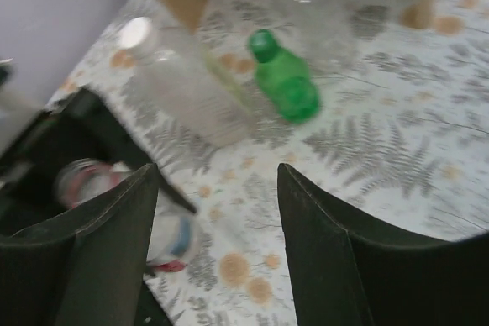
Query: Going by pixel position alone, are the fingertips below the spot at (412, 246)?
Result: No.
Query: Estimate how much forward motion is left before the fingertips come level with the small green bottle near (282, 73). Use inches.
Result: Roughly 7.8 in.
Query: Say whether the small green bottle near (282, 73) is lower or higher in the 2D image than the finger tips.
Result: Higher.
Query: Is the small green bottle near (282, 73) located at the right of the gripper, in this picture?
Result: Yes.
